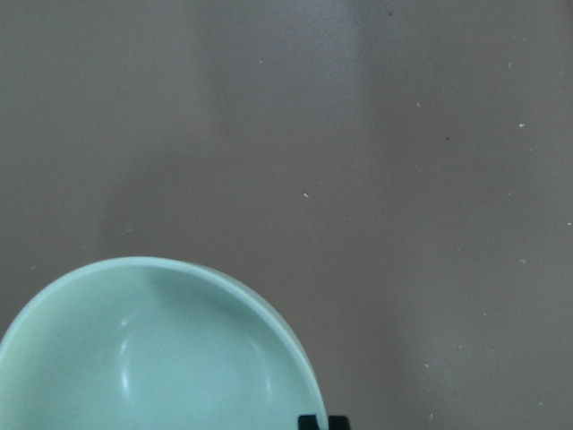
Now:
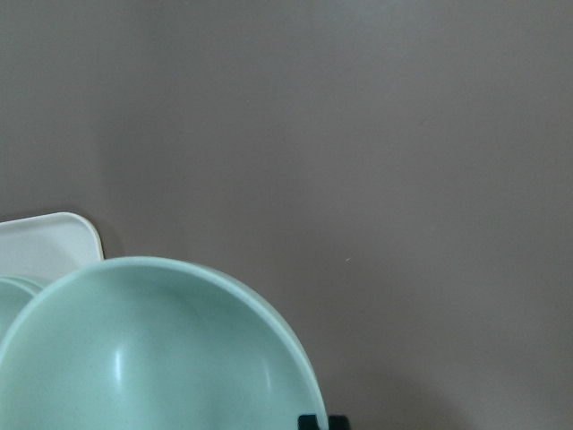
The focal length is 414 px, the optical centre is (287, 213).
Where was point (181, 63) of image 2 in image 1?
out of view
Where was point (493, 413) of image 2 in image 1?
out of view
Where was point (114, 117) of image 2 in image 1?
out of view
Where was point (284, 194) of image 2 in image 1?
out of view
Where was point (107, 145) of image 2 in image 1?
out of view
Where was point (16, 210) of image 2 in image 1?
out of view
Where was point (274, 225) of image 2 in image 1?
out of view
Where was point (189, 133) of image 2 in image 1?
out of view
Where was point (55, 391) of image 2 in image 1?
out of view
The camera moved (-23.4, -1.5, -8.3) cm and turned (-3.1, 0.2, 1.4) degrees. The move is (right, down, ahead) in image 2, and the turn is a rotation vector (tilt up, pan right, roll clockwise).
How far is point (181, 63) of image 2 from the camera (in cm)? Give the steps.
Same point in image 1: out of view, so can't triangulate
Depth by eye ≈ 38.7 cm
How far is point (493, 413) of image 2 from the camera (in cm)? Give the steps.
Same point in image 1: out of view, so can't triangulate
Depth by eye ≈ 36.6 cm
